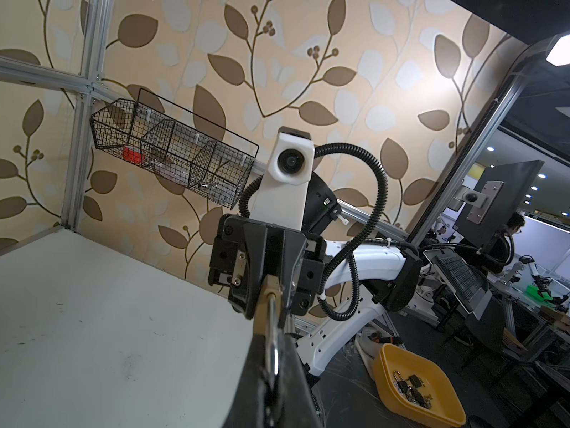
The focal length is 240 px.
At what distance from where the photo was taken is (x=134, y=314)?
1.898ft

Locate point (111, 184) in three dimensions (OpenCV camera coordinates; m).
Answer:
(-0.563, -0.089, 0.741)

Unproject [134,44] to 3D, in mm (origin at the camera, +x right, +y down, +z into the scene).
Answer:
(-409, -429, 622)

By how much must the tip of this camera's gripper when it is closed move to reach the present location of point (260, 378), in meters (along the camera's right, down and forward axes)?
(-0.002, -0.005, -0.023)

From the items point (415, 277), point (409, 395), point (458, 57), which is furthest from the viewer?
point (409, 395)

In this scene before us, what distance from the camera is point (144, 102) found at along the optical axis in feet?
2.155

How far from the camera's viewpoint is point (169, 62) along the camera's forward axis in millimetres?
633

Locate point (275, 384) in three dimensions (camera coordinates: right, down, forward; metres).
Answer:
(-0.003, 0.047, 0.070)

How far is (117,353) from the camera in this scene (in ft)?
1.596

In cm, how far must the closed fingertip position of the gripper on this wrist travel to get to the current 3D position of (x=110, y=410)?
51.8

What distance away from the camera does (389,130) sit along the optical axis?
68.1 cm

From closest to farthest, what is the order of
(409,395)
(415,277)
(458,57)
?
(415,277) → (458,57) → (409,395)

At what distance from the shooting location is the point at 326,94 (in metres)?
0.654

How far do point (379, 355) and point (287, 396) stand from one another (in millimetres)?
821

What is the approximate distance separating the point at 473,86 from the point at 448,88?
0.206ft

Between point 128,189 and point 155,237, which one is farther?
point 155,237

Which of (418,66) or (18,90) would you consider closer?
(18,90)

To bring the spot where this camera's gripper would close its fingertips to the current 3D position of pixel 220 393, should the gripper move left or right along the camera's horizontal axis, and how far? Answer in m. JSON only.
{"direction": "left", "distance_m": 0.139}

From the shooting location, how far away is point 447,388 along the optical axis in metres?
0.744

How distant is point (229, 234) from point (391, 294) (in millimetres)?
392

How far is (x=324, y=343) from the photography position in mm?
490

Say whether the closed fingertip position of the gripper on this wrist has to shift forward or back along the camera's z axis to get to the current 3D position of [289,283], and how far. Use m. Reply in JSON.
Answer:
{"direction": "forward", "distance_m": 0.057}

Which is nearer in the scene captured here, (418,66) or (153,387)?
(153,387)

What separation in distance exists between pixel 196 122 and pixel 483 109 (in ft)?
2.572

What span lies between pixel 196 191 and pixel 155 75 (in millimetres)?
337

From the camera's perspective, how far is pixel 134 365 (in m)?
0.484

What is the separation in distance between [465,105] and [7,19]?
104.1 centimetres
